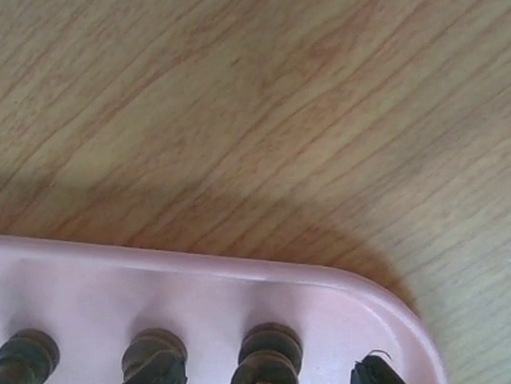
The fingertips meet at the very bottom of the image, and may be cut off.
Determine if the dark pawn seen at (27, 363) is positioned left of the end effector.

Yes.

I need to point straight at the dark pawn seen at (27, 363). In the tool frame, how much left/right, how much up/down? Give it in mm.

You'd move 65 millimeters to the left and 22 millimeters down.

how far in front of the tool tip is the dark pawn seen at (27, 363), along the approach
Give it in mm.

The dark pawn seen at (27, 363): 27 millimeters.

